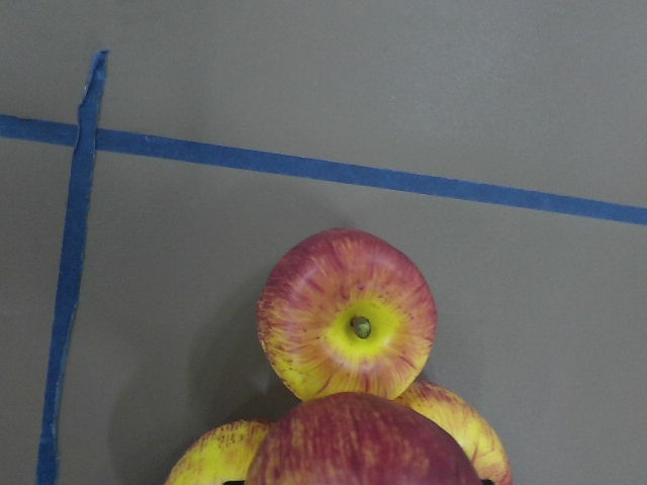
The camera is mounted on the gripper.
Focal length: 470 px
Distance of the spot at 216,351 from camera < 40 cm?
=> yes
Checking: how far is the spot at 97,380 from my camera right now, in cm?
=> 21.3 cm
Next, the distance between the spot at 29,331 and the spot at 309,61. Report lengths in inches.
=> 7.0 in
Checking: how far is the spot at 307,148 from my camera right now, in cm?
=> 22.3 cm
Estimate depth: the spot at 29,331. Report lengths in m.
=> 0.208 m
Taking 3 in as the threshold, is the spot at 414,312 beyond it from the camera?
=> yes
